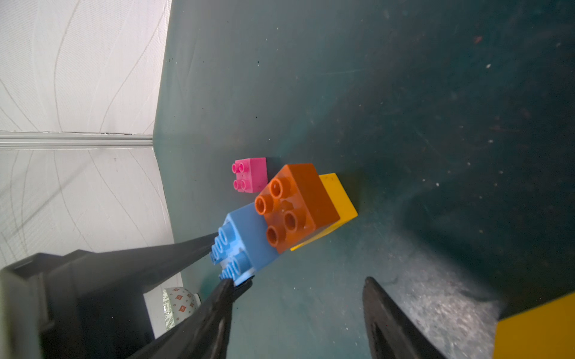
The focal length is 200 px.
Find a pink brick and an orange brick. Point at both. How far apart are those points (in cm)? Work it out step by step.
Pink brick: pixel (250, 168), depth ≈ 19.8 cm
Orange brick: pixel (294, 205), depth ≈ 9.5 cm
Gap in the image plane ≈ 4.6 cm
Depth gap = 19.8 - 9.5 = 10.3 cm
Straight-line distance = √(gap in the image plane² + depth gap²) = √(4.6² + 10.3²) = 11.3 cm
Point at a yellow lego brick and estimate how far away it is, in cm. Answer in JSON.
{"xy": [336, 192], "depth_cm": 13.6}
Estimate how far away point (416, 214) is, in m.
0.109
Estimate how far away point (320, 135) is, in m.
0.154
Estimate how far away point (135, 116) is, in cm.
64.8
